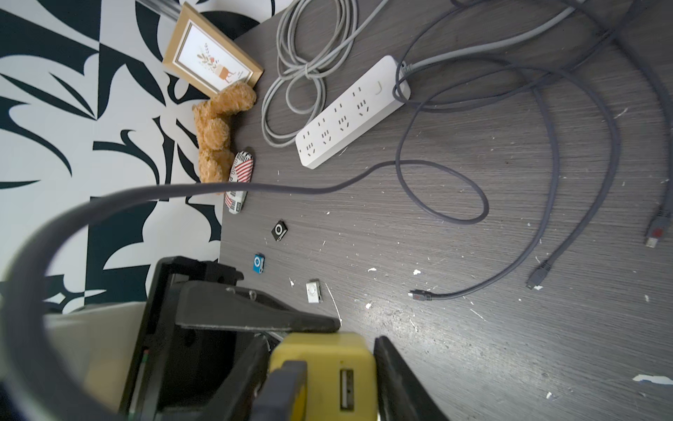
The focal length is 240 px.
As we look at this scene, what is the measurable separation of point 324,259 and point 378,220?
5.51 inches

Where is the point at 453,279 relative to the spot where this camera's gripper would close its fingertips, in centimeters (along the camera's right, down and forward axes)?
(18.4, 3.8, 24.1)

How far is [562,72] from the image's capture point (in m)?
0.27

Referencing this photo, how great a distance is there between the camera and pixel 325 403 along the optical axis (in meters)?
0.08

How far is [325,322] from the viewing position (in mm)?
115

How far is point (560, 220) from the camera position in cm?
27.0

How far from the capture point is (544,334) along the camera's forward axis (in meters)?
0.28

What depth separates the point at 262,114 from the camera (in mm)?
589

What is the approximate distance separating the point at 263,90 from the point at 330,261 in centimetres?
44.0

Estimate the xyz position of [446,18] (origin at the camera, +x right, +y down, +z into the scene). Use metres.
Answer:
(0.182, -0.269, 0.350)

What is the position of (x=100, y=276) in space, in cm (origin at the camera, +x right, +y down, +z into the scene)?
(-53.3, 14.2, 56.1)

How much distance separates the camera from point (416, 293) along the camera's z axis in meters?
0.36

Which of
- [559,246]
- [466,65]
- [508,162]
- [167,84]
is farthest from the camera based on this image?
[167,84]

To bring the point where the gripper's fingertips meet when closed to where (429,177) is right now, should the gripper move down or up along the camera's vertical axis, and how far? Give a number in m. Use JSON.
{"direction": "up", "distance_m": 0.100}

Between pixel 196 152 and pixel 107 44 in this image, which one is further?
pixel 196 152

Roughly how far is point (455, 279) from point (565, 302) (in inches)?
4.35

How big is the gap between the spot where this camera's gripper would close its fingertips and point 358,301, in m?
0.35

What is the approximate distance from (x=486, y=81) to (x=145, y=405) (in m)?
0.45

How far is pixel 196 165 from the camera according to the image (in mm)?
712

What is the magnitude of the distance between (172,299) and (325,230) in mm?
356

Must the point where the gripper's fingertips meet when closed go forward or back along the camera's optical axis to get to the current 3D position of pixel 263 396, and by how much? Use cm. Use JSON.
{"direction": "back", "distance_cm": 3.1}

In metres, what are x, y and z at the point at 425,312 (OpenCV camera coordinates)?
(0.154, 0.142, 0.358)

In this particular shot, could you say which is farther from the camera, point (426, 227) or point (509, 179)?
point (426, 227)

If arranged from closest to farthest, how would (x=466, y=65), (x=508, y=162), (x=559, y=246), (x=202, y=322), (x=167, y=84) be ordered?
(x=202, y=322)
(x=559, y=246)
(x=508, y=162)
(x=466, y=65)
(x=167, y=84)

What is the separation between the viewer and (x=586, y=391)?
25.4 centimetres

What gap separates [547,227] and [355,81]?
0.36 meters

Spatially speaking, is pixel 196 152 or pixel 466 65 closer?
pixel 466 65
